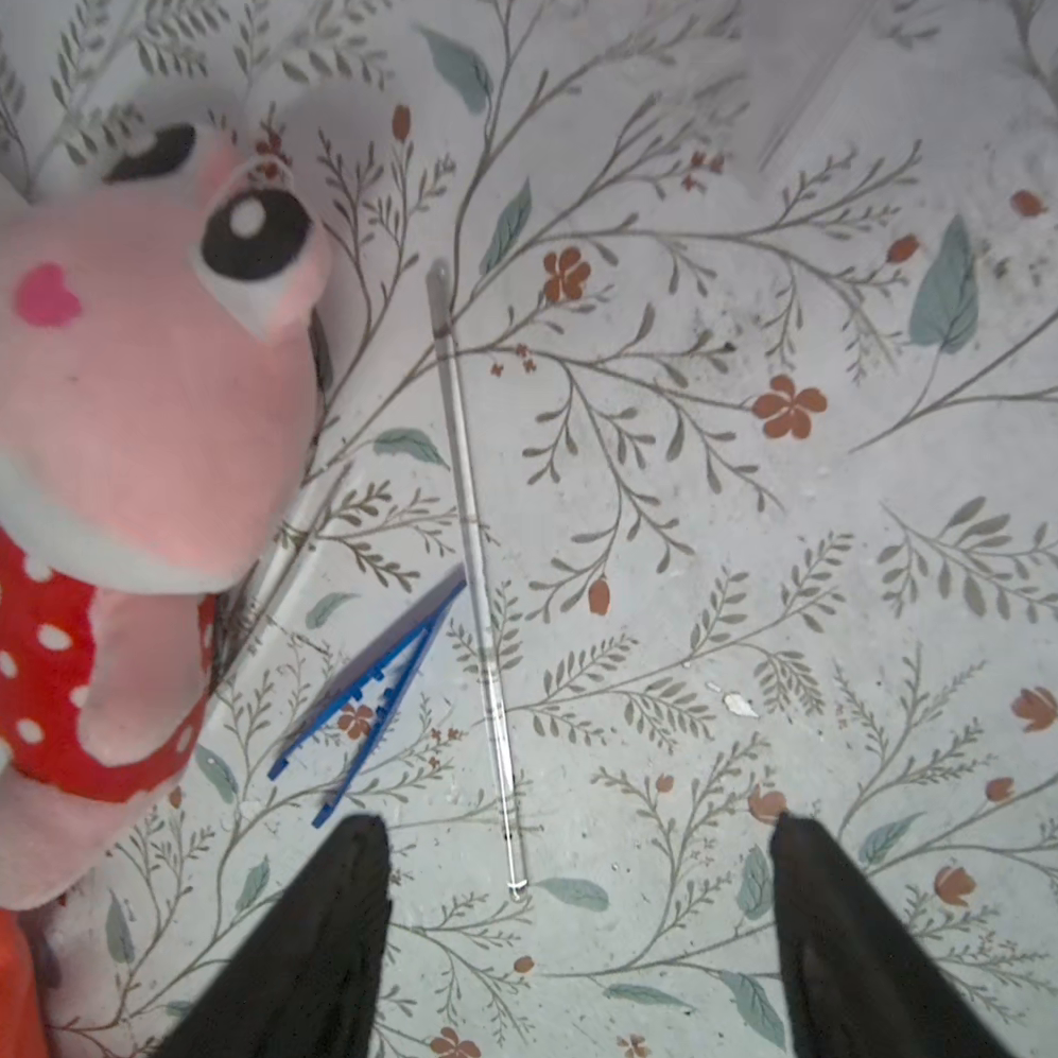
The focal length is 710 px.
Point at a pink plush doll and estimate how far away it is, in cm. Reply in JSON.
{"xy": [124, 387], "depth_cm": 16.5}
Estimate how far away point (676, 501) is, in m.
0.22
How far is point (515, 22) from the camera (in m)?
0.21
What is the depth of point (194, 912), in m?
0.29
